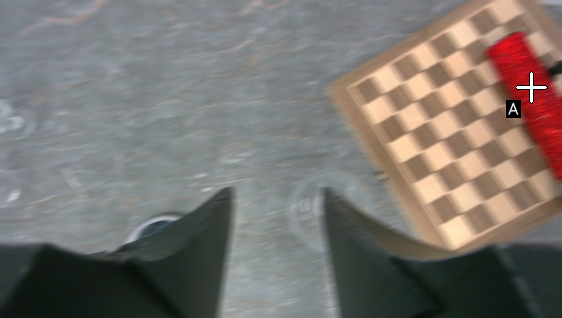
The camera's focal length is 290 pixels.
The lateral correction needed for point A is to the right.
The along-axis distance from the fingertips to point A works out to twenty centimetres.
